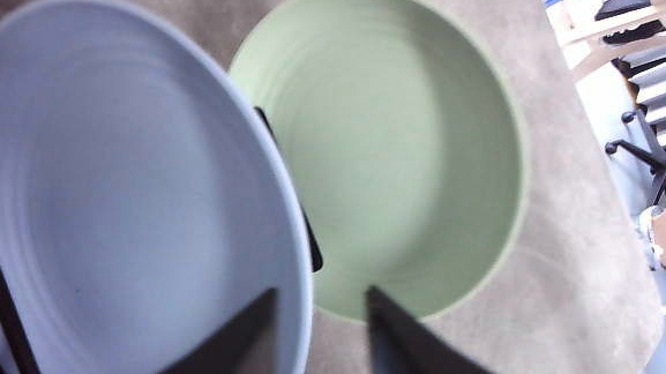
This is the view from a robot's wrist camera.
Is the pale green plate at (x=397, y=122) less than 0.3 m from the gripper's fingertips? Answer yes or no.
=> yes
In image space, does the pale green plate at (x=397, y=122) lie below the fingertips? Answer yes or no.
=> no
